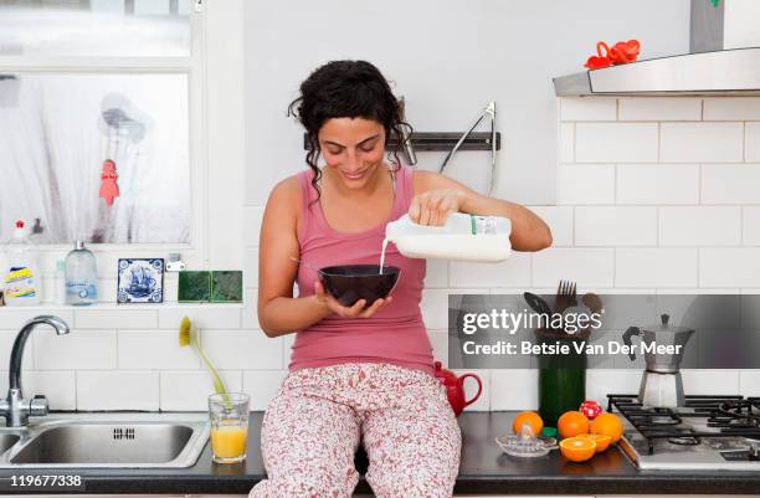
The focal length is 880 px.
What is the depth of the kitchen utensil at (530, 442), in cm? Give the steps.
Endpoints: (496, 440), (556, 440)
Actual size ~ 13.4 cm
Size in pixels = 556 - 496 = 60 px
Depth = focal length * actual size / size in pixels = 880 * 13.4 / 60 = 196.5 cm
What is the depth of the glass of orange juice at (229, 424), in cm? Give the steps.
Endpoints: (228, 393), (230, 463)
Actual size ~ 15.1 cm
Size in pixels = sqrt((230 - 228)**2 + (463 - 393)**2) = 70 px
Depth = focal length * actual size / size in pixels = 880 * 15.1 / 70 = 189.8 cm
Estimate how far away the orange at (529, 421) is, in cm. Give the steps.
Endpoints: (512, 423), (543, 423)
Actual size ~ 7.3 cm
Size in pixels = 543 - 512 = 31 px
Depth = focal length * actual size / size in pixels = 880 * 7.3 / 31 = 207.2 cm
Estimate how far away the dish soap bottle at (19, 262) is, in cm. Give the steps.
Endpoints: (20, 219), (22, 304)
Actual size ~ 22.6 cm
Size in pixels = sqrt((22 - 20)**2 + (304 - 219)**2) = 85 px
Depth = focal length * actual size / size in pixels = 880 * 22.6 / 85 = 234.0 cm
